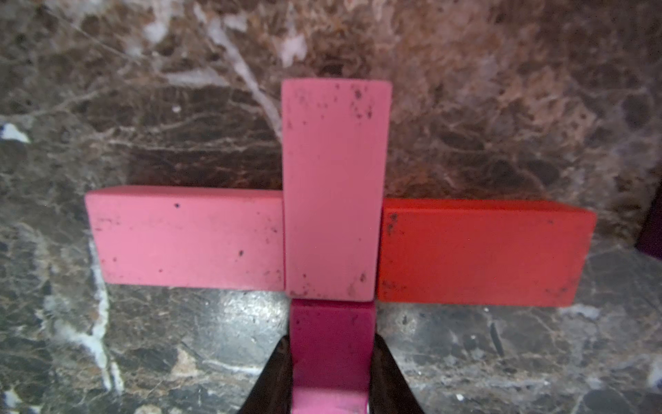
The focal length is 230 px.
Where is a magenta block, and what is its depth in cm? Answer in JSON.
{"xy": [331, 322], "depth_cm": 7.8}
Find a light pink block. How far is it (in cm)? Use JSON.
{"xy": [335, 189], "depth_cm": 6.6}
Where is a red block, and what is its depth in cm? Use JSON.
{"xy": [480, 250], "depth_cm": 6.9}
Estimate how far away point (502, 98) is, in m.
0.073
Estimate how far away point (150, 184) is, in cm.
8.3
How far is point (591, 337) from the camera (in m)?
0.093
